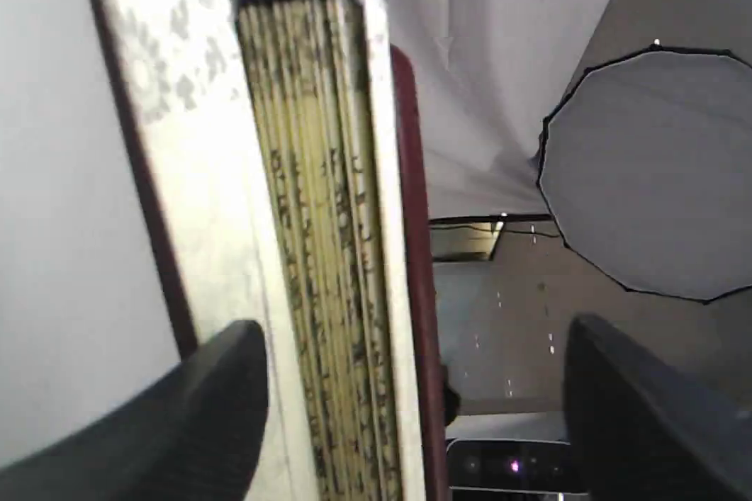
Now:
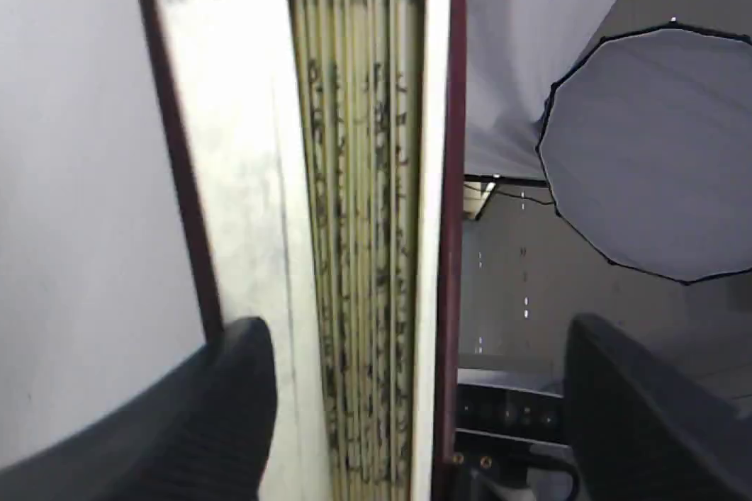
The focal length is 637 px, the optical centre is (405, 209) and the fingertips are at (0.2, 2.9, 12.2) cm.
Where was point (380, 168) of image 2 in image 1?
[345, 246]
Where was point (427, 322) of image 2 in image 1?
[406, 391]
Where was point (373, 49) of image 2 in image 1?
[327, 136]
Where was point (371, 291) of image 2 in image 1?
[349, 367]
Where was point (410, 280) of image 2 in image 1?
[386, 352]
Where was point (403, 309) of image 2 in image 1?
[382, 381]
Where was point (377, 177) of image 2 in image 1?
[343, 255]
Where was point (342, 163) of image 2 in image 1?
[309, 244]
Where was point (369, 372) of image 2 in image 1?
[356, 448]
